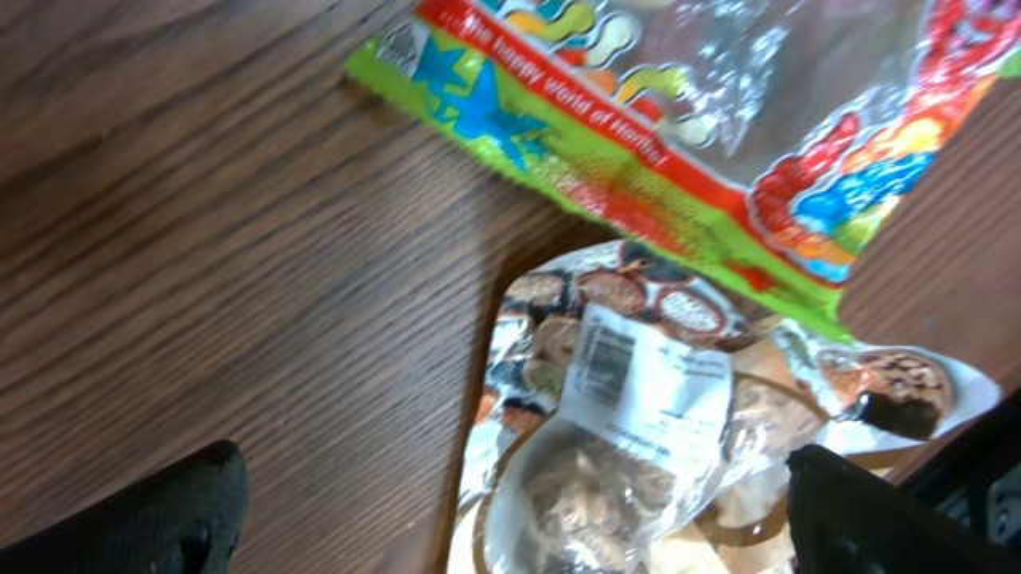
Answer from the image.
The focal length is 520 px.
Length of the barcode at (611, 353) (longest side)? 2.1 cm.
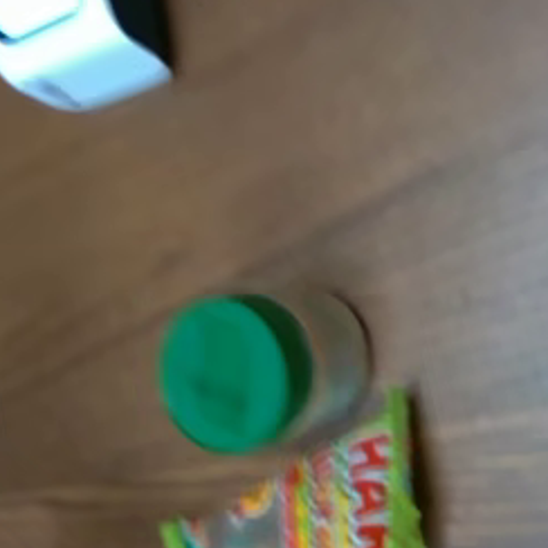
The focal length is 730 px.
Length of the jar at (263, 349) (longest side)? 9.8 cm.
